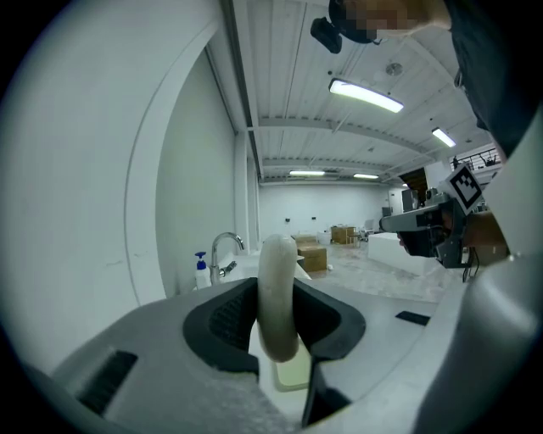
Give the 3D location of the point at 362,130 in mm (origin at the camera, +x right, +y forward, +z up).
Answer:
(1909, 2012, 1759)

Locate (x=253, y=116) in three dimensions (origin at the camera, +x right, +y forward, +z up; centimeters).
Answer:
(-26.8, 172.9, 158.5)

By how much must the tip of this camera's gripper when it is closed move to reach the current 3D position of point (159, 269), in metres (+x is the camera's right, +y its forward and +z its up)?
(-0.303, 0.153, -0.091)

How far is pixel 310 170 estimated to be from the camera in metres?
4.127

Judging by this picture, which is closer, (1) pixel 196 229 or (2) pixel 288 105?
(1) pixel 196 229

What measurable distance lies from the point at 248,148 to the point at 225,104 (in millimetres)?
1342

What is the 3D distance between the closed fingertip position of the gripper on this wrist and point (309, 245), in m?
2.946

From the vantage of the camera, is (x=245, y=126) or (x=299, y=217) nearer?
(x=245, y=126)

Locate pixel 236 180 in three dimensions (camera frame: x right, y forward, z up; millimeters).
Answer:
(-532, 1940, 565)

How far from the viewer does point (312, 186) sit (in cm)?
513.8

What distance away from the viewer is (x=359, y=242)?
13.389 ft

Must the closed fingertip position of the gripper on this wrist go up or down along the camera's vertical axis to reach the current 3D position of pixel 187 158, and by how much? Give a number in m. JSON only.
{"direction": "up", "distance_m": 0.407}

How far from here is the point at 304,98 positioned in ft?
5.085

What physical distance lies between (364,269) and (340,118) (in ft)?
9.944

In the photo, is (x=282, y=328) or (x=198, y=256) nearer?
(x=282, y=328)

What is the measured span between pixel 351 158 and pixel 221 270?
178.88 inches

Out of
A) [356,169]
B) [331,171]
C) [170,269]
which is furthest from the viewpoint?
[331,171]

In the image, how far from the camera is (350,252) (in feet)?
11.221

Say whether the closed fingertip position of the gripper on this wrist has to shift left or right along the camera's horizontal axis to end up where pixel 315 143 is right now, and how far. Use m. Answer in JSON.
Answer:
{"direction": "right", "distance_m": 1.121}

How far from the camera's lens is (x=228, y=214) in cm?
158.4

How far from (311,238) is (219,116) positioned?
2.978 m

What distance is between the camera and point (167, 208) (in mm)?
508

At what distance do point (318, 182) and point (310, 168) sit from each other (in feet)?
3.464

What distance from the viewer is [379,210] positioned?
503.5 centimetres

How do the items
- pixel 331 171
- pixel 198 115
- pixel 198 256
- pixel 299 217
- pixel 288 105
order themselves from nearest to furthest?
pixel 198 256, pixel 198 115, pixel 288 105, pixel 331 171, pixel 299 217

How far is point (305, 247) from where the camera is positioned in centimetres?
276.8

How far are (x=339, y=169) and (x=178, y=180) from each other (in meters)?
5.184
